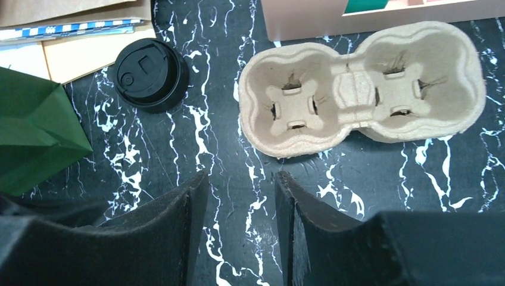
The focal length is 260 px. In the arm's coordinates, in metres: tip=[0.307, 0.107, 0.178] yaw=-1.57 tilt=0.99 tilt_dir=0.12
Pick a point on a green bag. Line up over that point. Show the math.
Green bag: at (44, 142)
Going straight down, the gripper lands at: (268, 174)
Offset right in the image: about -0.237 m
Offset up in the image: about 0.035 m
Image right, in the arm's axes = (cos(yaw), sin(yaw)) = (cos(-1.57), sin(-1.57)) = (0.001, -1.000)
Image up, in the arm's axes = (-sin(yaw), cos(yaw)) = (1.000, 0.001)
Move = offset right * image right + offset up * image up = -0.237 * (0.001, -1.000) + 0.035 * (1.000, 0.001) = (0.035, 0.237) m
New position = tip + move = (0.307, 0.107) + (0.035, 0.237) = (0.342, 0.344) m
Distance to move = sqrt(0.035^2 + 0.237^2) = 0.240 m
Already lined up (within 0.02 m)? 0.240 >= 0.02, so no
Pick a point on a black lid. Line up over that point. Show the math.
Black lid: at (151, 74)
Going straight down, the gripper lands at: (268, 174)
Offset right in the image: about -0.131 m
Offset up in the image: about 0.116 m
Image right, in the arm's axes = (cos(yaw), sin(yaw)) = (cos(-1.57), sin(-1.57)) = (0.001, -1.000)
Image up, in the arm's axes = (-sin(yaw), cos(yaw)) = (1.000, 0.001)
Move = offset right * image right + offset up * image up = -0.131 * (0.001, -1.000) + 0.116 * (1.000, 0.001) = (0.116, 0.131) m
New position = tip + move = (0.307, 0.107) + (0.116, 0.131) = (0.423, 0.238) m
Distance to move = sqrt(0.116^2 + 0.131^2) = 0.175 m
Already lined up (within 0.02 m)? 0.175 >= 0.02, so no
